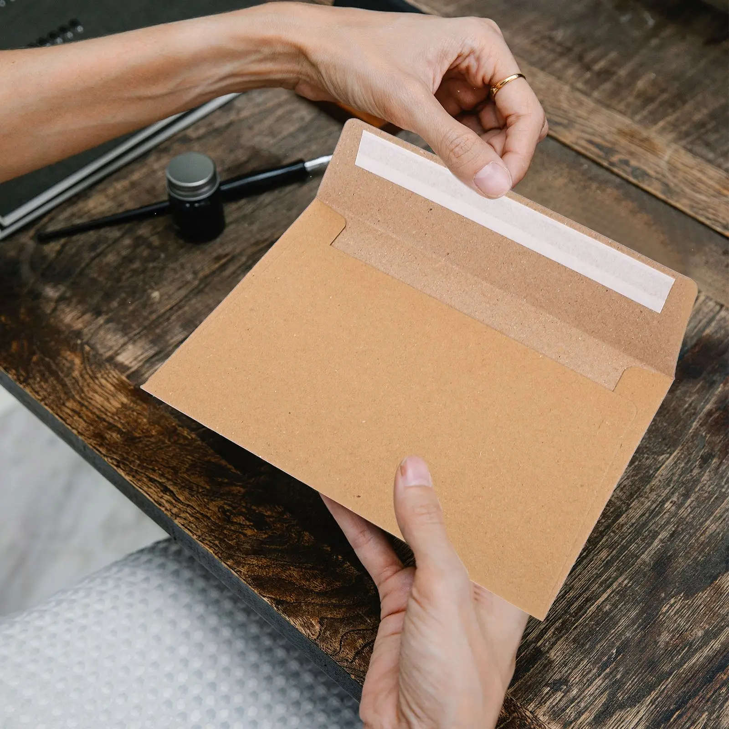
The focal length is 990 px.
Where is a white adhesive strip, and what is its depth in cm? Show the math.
Location: (515, 223)
Endpoints: (360, 146), (666, 295)
Size in the image = sqrt((666 - 360)^2 + (295 - 146)^2) = 340 px
Real size ≈ 16.6 cm
Distance from the camera = focal length * real size / size in the image = 990 * 16.6 / 340 = 48.3 cm
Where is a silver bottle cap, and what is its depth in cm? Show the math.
Location: (192, 176)
Endpoints: (167, 178), (217, 173)
Size in the image = sqrt((217 - 167)^2 + (178 - 173)^2) = 50 px
Real size ≈ 2.7 cm
Distance from the camera = focal length * real size / size in the image = 990 * 2.7 / 50 = 53.5 cm
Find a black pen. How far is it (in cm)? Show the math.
Location: (227, 192)
Endpoints: (36, 238), (327, 163)
Size in the image = sqrt((327 - 36)^2 + (238 - 163)^2) = 301 px
Real size ≈ 17.7 cm
Distance from the camera = focal length * real size / size in the image = 990 * 17.7 / 301 = 58.2 cm
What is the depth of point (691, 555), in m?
0.49
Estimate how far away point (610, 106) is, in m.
0.66
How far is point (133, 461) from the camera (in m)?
0.51
